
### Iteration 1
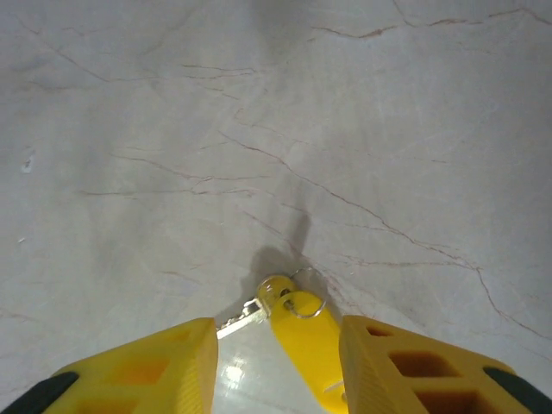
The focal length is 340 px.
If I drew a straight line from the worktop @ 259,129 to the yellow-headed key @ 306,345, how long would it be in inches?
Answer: Roughly 3.2 inches.
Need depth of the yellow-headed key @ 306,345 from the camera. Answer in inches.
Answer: Close to 4.7 inches.

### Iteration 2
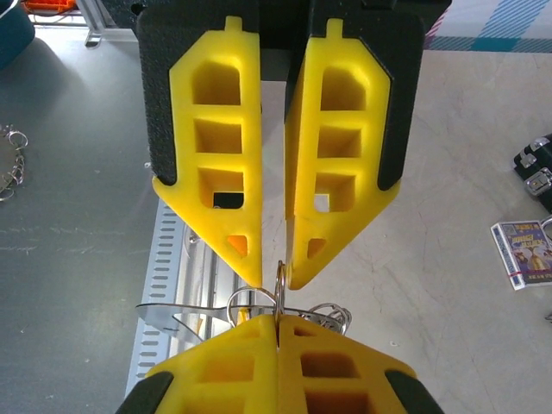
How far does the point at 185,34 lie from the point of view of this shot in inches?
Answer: 2.8 inches, roughly.
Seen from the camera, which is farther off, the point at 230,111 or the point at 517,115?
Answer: The point at 517,115 is the more distant one.
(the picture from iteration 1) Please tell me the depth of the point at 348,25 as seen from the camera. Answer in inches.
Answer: It's 4.8 inches away.
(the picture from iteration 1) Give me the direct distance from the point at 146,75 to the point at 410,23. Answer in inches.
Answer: It comes to 4.1 inches.
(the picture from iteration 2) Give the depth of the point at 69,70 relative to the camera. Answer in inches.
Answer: The point at 69,70 sits about 22.7 inches away.
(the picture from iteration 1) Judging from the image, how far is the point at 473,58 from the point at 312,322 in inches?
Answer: They're about 4.1 inches apart.
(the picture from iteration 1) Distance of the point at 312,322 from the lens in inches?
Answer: Roughly 4.7 inches from the viewpoint.
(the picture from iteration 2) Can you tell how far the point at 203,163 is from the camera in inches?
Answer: Somewhere near 3.1 inches.
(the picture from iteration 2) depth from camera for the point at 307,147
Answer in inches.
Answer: Close to 3.1 inches.
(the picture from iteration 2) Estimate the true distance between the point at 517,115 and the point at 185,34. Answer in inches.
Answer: About 26.2 inches, straight-line.
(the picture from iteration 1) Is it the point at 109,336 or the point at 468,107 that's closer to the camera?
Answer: The closer one is the point at 468,107.
